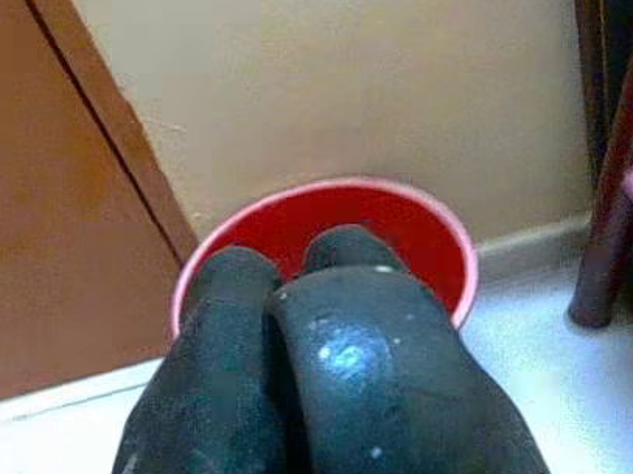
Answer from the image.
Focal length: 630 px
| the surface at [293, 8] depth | 0.570 m |
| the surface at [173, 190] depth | 0.708 m |
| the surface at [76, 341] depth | 0.876 m |
